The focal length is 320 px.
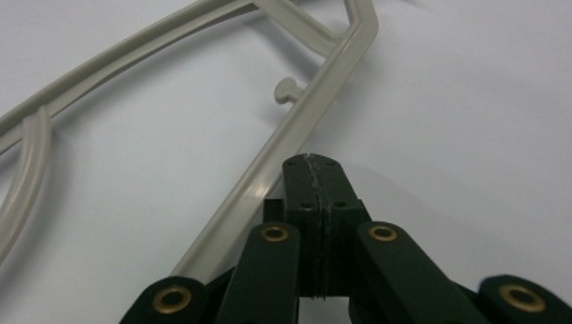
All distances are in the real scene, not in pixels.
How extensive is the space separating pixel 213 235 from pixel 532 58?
15.0cm

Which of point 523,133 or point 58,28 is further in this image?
point 58,28

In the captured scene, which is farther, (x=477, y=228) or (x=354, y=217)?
(x=477, y=228)

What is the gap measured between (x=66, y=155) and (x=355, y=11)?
0.409 ft

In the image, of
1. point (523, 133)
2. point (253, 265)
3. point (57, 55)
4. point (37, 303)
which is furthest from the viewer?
point (57, 55)

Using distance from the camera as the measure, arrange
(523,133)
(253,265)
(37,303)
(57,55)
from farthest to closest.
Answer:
1. (57,55)
2. (523,133)
3. (37,303)
4. (253,265)

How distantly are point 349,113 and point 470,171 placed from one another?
4.9 cm

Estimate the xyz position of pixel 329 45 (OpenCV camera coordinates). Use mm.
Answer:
(16, -43, 120)

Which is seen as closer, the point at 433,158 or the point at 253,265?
the point at 253,265

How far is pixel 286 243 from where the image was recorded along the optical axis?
67mm

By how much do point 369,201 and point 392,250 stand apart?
0.148 feet

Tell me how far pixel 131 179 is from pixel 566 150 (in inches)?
6.35

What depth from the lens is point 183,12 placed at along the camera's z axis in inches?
5.15

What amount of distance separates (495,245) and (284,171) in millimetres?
75

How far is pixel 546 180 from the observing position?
11.6 cm

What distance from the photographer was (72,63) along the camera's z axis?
143 mm

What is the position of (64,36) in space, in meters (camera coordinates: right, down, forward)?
(-0.105, -0.060, 0.150)

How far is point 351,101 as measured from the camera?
0.132 m

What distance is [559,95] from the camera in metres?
0.131

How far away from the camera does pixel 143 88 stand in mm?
136

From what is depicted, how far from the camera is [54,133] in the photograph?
11.9 cm

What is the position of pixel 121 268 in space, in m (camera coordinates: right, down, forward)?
(-0.054, 0.035, 0.105)

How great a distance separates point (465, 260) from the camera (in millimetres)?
104
